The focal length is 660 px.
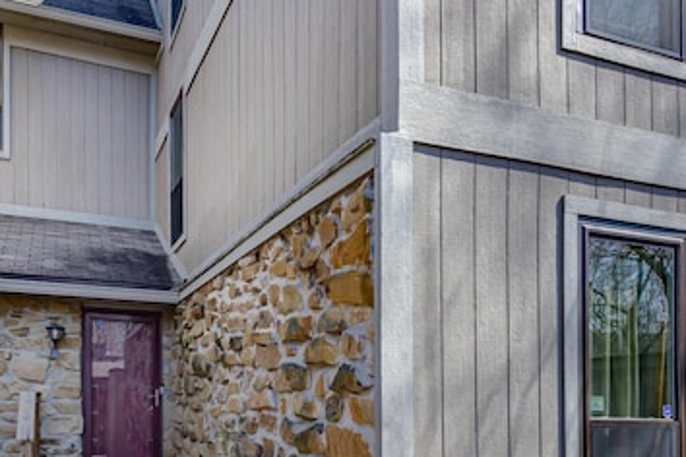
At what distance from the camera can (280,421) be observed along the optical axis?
3886 mm

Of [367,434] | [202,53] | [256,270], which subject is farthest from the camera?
[202,53]

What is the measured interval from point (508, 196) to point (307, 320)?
3.95 feet

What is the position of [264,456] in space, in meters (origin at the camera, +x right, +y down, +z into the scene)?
(-0.50, 1.44, 4.12)

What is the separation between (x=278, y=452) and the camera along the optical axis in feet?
12.8

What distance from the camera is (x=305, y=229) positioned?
3677mm

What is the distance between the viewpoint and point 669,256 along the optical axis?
3631 millimetres

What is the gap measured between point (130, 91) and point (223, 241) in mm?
3863

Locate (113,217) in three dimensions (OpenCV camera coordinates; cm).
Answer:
(-288, -14, 795)

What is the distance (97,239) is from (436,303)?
5626mm

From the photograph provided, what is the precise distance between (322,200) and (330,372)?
0.87 meters

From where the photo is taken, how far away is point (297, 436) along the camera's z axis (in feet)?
11.8

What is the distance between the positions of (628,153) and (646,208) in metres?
0.29

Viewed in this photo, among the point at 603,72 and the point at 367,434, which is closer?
the point at 367,434

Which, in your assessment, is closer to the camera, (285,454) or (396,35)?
(396,35)

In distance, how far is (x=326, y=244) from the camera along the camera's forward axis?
337 cm

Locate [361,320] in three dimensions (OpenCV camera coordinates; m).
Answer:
(0.07, 0.41, 2.95)

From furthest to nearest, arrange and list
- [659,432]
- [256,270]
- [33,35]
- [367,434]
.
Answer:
[33,35]
[256,270]
[659,432]
[367,434]

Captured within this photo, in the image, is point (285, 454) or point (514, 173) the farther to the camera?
point (285, 454)

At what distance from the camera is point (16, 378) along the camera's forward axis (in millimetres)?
6185

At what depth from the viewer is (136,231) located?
801 centimetres

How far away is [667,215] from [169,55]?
19.5 ft

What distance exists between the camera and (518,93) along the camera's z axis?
3247 millimetres
